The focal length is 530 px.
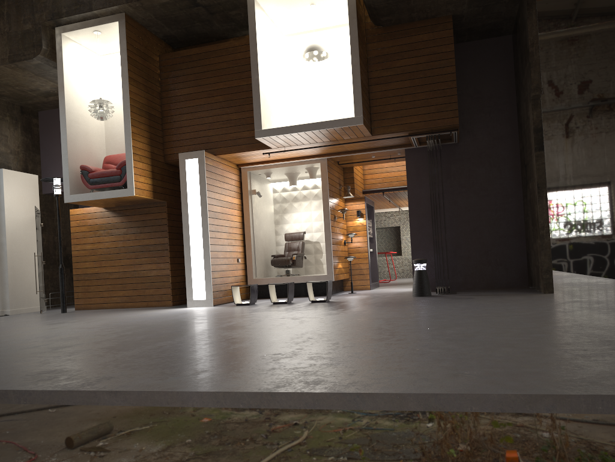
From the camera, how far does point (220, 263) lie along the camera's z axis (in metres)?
10.9

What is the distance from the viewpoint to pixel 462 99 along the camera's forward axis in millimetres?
10959

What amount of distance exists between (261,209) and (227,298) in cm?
273

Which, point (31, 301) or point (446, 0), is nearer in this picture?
point (446, 0)

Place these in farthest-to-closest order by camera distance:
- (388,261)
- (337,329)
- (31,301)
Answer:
(388,261), (31,301), (337,329)

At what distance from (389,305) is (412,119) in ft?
12.4

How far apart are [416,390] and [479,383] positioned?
0.36 meters

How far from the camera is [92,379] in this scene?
3.63 m

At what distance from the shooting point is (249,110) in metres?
10.8

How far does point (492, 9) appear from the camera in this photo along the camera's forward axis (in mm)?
9548

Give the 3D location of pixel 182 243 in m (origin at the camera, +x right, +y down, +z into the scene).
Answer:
(-2.78, -0.30, 11.80)

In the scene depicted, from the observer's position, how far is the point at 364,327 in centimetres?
561

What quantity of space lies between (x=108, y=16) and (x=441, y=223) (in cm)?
763

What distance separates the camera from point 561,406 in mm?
2535

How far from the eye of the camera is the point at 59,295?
46.1ft

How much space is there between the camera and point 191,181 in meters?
10.6

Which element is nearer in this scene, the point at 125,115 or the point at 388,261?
the point at 125,115

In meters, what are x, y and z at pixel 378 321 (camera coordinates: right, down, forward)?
(0.82, 0.73, 6.10)

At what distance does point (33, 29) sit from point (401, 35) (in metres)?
7.17

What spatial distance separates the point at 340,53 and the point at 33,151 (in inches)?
322

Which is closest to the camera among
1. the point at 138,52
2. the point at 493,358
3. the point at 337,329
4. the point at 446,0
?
the point at 493,358

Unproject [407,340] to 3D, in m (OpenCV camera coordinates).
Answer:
(0.85, 0.70, 4.55)

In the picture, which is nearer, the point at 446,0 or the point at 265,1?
the point at 446,0
